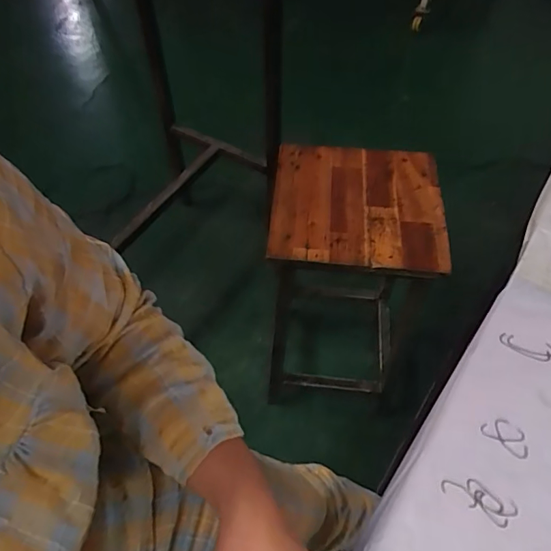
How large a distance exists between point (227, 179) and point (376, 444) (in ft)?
3.364

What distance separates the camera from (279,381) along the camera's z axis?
1.119 m

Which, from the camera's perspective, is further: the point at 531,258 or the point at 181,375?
the point at 531,258

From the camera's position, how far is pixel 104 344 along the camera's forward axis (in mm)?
376

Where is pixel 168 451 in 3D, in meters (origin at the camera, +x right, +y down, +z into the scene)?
(-0.079, 0.130, 0.358)

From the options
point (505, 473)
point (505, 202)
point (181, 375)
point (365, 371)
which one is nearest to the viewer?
point (181, 375)

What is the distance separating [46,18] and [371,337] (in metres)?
2.004

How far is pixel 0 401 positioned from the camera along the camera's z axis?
247 mm

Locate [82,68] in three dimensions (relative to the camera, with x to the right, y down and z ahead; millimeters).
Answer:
(-918, -983, 2296)

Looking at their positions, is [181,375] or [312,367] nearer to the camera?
[181,375]

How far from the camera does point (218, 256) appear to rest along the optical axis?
5.415 feet

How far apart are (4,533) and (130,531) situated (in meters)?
0.166

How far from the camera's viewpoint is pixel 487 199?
1551 mm

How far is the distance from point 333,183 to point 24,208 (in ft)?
2.250

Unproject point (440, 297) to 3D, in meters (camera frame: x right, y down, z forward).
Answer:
(0.494, 0.066, 1.444)

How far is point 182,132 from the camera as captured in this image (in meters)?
1.423

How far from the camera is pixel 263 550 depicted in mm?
292

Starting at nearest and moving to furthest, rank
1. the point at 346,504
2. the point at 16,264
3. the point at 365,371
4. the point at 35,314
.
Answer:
the point at 16,264 → the point at 35,314 → the point at 346,504 → the point at 365,371

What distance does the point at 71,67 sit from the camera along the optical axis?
2230mm

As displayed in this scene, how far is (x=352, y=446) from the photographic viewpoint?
3.849 ft

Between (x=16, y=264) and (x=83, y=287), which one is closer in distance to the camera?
(x=16, y=264)

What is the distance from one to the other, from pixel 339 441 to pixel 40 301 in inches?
40.74
